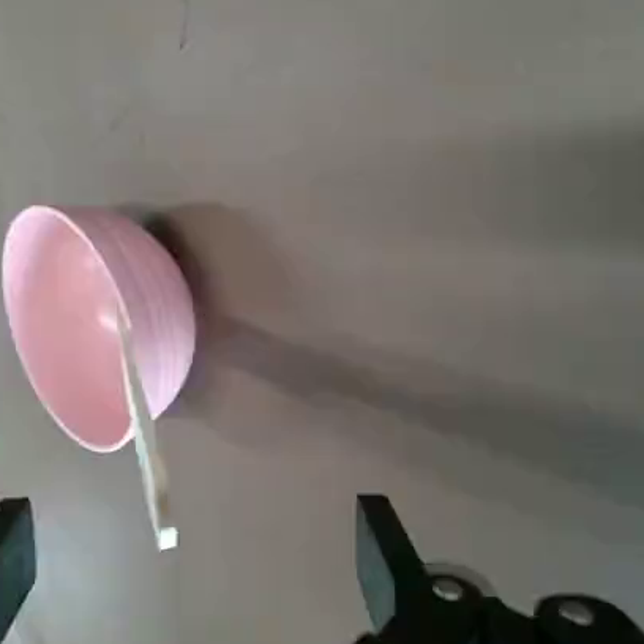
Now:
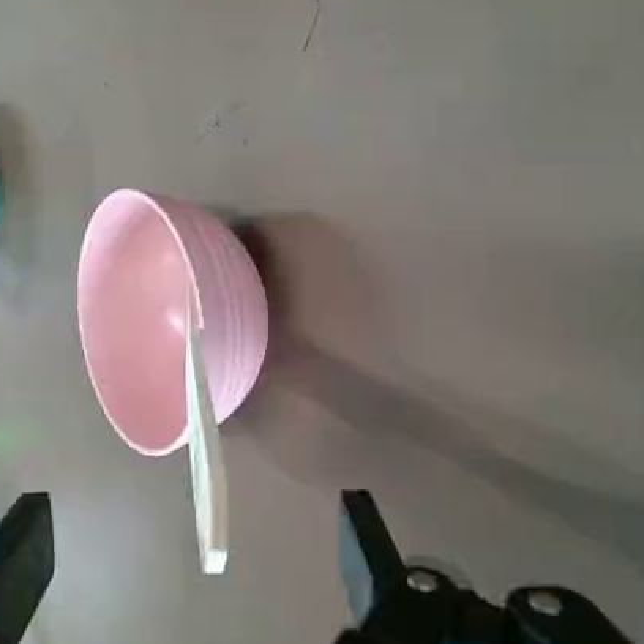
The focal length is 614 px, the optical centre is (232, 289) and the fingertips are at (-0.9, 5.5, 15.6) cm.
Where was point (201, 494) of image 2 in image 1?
[147, 479]
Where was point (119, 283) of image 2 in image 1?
[45, 294]
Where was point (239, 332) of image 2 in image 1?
[165, 323]
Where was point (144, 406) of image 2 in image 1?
[91, 406]
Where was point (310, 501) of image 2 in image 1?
[260, 467]
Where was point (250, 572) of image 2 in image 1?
[213, 548]
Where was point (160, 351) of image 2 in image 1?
[97, 351]
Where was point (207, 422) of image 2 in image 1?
[142, 412]
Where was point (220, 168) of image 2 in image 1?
[122, 170]
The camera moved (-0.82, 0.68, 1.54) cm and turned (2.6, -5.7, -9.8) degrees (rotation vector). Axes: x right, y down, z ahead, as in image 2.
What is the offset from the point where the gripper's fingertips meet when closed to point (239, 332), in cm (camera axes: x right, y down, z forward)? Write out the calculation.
Same point in image 1: (165, 323)
Lens distortion: small
Without the rotation = (165, 323) rotated by (-2.6, 5.7, 9.8) degrees = (219, 344)
Parallax in x = 219 - 239 = -20 px
Pixels from centre = 219 - 232 = -13 px
Depth = (focal length * move right - pixels from centre * move ahead) / parallax = (614 * (-0.82) - (-13) * 1.54) / (-20) = (-503.48 - (-20.02)) / (-20) = -483.46 / (-20) = 24.2 cm
Right of the camera = (x - centre x) * depth / focal length = (239 - 232) * 24.2 / 614 = 0.3 cm
Down from the camera = (y - centre y) * depth / focal length = (332 - 289) * 24.2 / 614 = 1.7 cm
Offset = (right, down, depth) - fingertips = (0.3, 1.7, 24.2) - (-0.9, 5.5, 15.6) = (1.2, -3.8, 8.6) cm
Between the fingers? no
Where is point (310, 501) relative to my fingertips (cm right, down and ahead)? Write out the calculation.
Same point in image 1: (260, 467)
Lens distortion: small
Without the rotation = (260, 467) rotated by (-2.6, 5.7, 9.8) degrees = (288, 506)
Parallax in x = 288 - 310 = -22 px
Pixels from centre = 288 - 232 = 56 px
Depth = (focal length * move right - pixels from centre * move ahead) / parallax = (614 * (-0.82) - 56 * 1.54) / (-22) = (-503.48 - 86.24) / (-22) = -589.72 / (-22) = 26.8 cm
Right of the camera = (x - centre x) * depth / focal length = (310 - 232) * 26.8 / 614 = 3.4 cm
Down from the camera = (y - centre y) * depth / focal length = (501 - 289) * 26.8 / 614 = 9.3 cm
Offset = (right, down, depth) - fingertips = (3.4, 9.3, 26.8) - (-0.9, 5.5, 15.6) = (4.3, 3.8, 11.2) cm
Between the fingers? no
